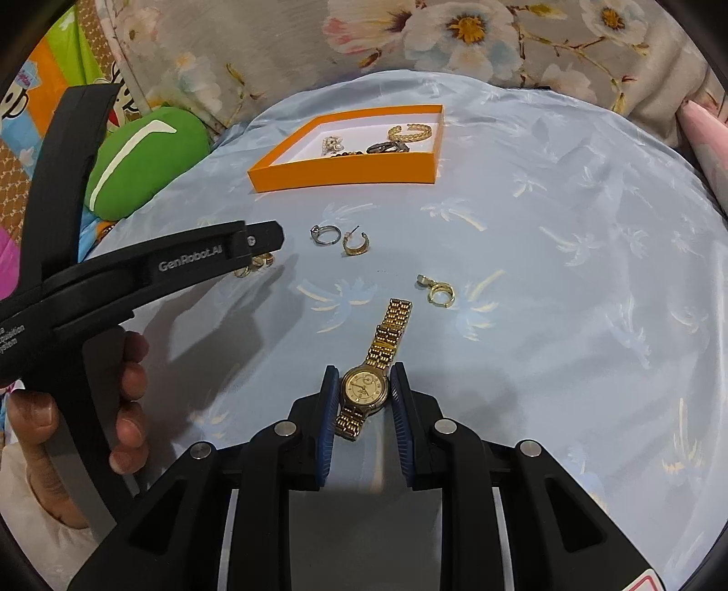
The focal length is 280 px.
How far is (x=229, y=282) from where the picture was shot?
0.197m

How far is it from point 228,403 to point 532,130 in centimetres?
45.4

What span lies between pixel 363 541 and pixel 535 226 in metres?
0.222

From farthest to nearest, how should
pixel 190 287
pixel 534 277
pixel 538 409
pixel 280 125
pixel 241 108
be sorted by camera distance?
pixel 241 108
pixel 280 125
pixel 190 287
pixel 534 277
pixel 538 409

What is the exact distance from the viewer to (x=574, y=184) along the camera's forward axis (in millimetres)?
203

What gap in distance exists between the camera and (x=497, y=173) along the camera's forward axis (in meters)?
0.234

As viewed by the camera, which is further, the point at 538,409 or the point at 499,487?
the point at 538,409

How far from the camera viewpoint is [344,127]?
39.2 cm

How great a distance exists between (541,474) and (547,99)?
0.559 m

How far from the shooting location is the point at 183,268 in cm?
8.4

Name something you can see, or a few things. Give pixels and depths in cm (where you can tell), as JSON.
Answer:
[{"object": "pale blue palm-print cloth", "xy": [568, 318], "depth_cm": 12.7}, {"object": "gold bracelet", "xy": [409, 131]}, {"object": "green cushion", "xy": [144, 158], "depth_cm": 41.2}, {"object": "orange tray", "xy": [345, 175], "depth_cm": 25.3}, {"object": "gold watch", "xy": [366, 385], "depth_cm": 12.0}, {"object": "stud", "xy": [437, 290], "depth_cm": 15.7}]

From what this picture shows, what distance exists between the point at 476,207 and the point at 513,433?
6.72 inches

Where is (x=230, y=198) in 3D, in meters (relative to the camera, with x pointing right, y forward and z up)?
(-0.171, 0.310, 0.136)

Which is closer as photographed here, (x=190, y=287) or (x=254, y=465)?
(x=254, y=465)

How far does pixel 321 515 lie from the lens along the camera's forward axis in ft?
0.301

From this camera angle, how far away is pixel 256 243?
14.3cm

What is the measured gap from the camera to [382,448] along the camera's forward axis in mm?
108

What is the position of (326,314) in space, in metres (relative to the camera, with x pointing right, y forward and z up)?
(-0.023, 0.161, -0.005)
